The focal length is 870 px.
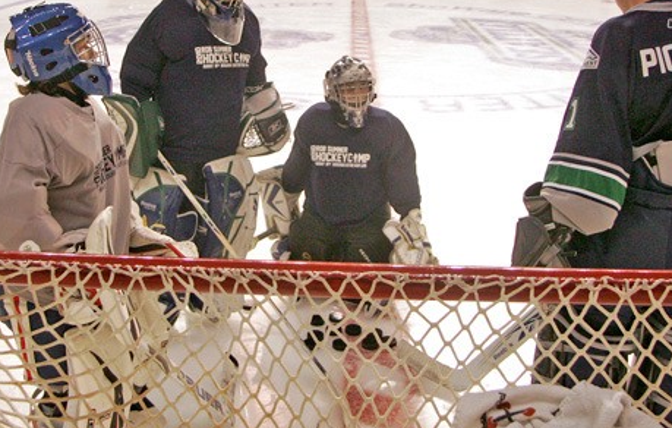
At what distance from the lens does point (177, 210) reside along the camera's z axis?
2755 mm

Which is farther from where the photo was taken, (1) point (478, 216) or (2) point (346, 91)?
(1) point (478, 216)

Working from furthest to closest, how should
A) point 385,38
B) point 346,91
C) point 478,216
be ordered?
point 385,38 → point 478,216 → point 346,91

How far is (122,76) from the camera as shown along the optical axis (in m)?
2.69

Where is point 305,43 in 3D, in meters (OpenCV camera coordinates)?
(-0.27, -1.52, 7.80)

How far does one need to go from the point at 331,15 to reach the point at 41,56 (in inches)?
323

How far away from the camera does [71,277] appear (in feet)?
4.12

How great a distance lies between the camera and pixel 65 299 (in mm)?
1325

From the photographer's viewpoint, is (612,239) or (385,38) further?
(385,38)

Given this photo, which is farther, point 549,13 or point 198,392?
point 549,13

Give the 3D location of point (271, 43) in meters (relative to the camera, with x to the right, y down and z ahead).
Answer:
(-0.57, -1.52, 7.83)

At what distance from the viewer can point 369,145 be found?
275 centimetres

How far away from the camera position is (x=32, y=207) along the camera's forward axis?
5.16ft

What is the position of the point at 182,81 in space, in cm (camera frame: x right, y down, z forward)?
(-47, -41, 270)

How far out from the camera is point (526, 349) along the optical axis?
2.04 meters

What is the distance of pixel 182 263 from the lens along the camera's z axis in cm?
127

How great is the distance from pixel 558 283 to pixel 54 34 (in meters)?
1.05

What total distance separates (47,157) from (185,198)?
1178mm

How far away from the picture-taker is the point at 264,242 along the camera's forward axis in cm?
352

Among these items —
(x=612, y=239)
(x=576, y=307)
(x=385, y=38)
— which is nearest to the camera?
(x=576, y=307)

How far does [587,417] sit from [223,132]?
6.21 ft

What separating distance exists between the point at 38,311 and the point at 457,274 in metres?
0.60

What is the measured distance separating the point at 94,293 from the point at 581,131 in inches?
37.1
